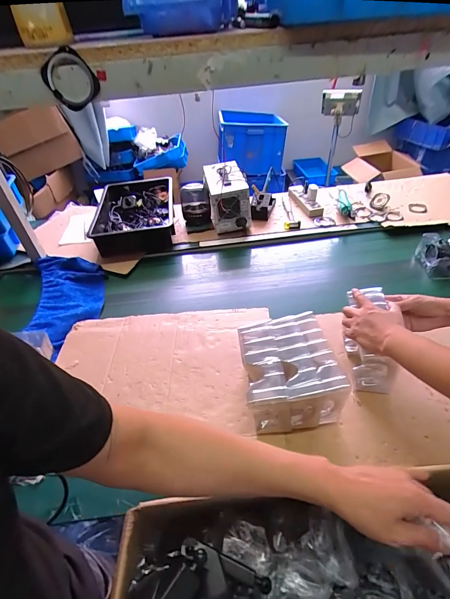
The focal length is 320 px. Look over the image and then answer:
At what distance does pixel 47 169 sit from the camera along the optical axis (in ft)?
5.56

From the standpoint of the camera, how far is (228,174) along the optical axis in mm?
971

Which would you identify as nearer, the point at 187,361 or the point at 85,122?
the point at 187,361

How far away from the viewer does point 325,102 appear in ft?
5.02

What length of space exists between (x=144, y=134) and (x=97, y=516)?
73.09 inches

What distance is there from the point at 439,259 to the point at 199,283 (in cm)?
63.6

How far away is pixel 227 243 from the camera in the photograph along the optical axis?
1.01m

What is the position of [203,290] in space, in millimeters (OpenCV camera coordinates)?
(-61, -25, 892)

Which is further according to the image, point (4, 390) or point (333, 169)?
point (333, 169)

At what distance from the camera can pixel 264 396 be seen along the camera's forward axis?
1.686ft

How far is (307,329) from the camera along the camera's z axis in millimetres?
587

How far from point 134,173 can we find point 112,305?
136.4 centimetres

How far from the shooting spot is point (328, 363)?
0.54 metres

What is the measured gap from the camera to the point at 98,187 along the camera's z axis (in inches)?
70.25

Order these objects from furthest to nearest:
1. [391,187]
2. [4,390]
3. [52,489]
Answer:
[391,187] → [52,489] → [4,390]

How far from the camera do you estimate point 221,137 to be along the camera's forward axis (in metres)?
1.78

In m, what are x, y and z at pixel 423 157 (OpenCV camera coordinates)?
(1.201, -0.862, 1.907)

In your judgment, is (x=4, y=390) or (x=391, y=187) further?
(x=391, y=187)

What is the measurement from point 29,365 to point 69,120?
1779 mm

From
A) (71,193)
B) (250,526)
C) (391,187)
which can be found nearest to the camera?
(250,526)

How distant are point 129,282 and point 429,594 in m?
0.87

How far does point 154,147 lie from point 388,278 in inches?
60.27

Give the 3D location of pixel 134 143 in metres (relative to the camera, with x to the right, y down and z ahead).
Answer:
(-0.529, -0.915, 1.844)
